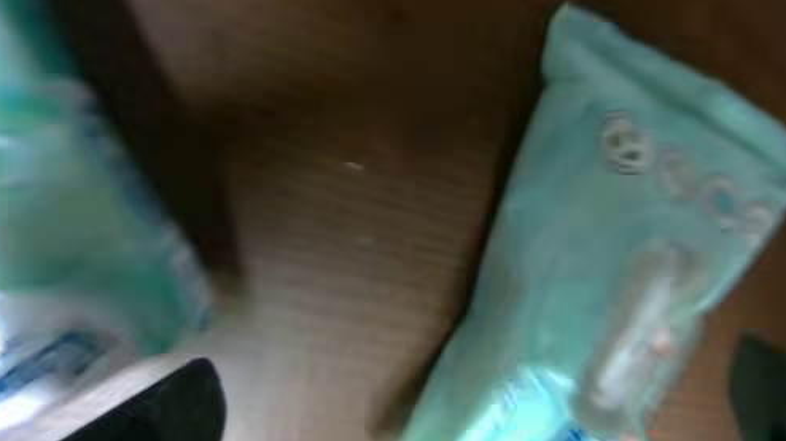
tip-to-blurred packet at (45, 239) offset = Left: 6.6cm; up: 3.2cm; back: 0.1cm
wrist image vertical delta from the tool axis to the pale green packet at (642, 287) = Up: 0.5cm
the pale green packet at (642, 287) left or right of hand = Right
